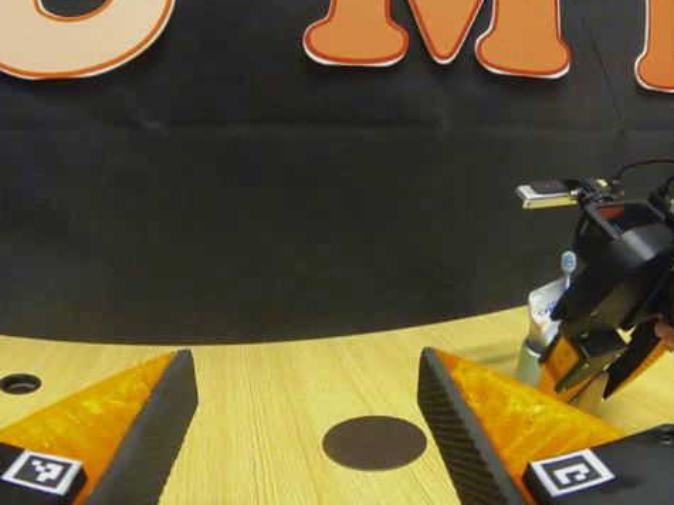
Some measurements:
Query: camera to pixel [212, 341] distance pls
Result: 58.7 centimeters
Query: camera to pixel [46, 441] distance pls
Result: 8.6 centimeters
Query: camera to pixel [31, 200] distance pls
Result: 45.3 centimeters
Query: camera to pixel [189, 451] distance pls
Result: 37.6 centimeters
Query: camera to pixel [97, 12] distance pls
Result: 36.3 centimeters
